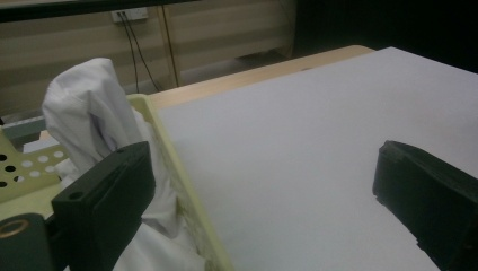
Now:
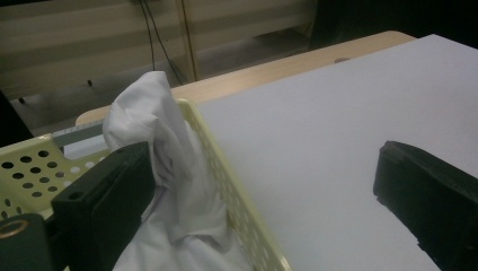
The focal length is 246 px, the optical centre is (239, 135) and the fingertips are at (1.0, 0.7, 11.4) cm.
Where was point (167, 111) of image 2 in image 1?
[108, 92]
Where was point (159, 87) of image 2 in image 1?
[102, 71]
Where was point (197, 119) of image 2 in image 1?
[150, 111]
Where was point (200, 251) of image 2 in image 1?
[143, 234]
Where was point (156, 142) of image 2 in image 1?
[97, 121]
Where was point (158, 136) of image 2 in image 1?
[93, 109]
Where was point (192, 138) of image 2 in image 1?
[143, 127]
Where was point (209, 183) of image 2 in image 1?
[158, 170]
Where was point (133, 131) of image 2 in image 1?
[66, 103]
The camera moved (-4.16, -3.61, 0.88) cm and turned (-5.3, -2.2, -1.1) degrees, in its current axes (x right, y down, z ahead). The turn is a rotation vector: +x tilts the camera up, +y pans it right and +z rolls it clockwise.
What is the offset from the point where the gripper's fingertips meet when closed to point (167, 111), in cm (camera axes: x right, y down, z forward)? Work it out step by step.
Same point in image 1: (108, 92)
Lens distortion: small
Without the rotation = (108, 92) rotated by (5.3, 2.2, 1.1) degrees = (118, 67)
Shift in x = 118 - 167 = -49 px
Pixels from centre = 118 - 239 = -121 px
Depth = (focal length × move right - pixels from centre × move ahead) / shift = (246 × (-4.16) - (-121) × 0.88) / (-49) = (-1023.36 - (-106.48)) / (-49) = -916.88 / (-49) = 18.7 cm
Right of the camera = (x - centre x) × depth / focal length = (167 - 239) × 18.7 / 246 = -5.5 cm
Down from the camera = (y - centre y) × depth / focal length = (111 - 135) × 18.7 / 246 = -1.8 cm
Offset = (right, down, depth) - fingertips = (-5.5, -1.8, 18.7) - (1.0, 0.7, 11.4) = (-6.5, -2.5, 7.3) cm
If I closed now, would that point be between the fingertips? no
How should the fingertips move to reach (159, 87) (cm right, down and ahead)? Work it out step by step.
Same point in image 1: (102, 71)
Lens distortion: small
Without the rotation = (102, 71) rotated by (5.3, 2.2, 1.1) degrees = (112, 45)
Shift in x = 112 - 159 = -47 px
Pixels from centre = 112 - 239 = -127 px
Depth = (focal length × move right - pixels from centre × move ahead) / shift = (246 × (-4.16) - (-127) × 0.88) / (-47) = (-1023.36 - (-111.76)) / (-47) = -911.6 / (-47) = 19.4 cm
Right of the camera = (x - centre x) × depth / focal length = (159 - 239) × 19.4 / 246 = -6.3 cm
Down from the camera = (y - centre y) × depth / focal length = (87 - 135) × 19.4 / 246 = -3.8 cm
Offset = (right, down, depth) - fingertips = (-6.3, -3.8, 19.4) - (1.0, 0.7, 11.4) = (-7.3, -4.5, 8.0) cm
If I closed now, would that point be between the fingertips? no
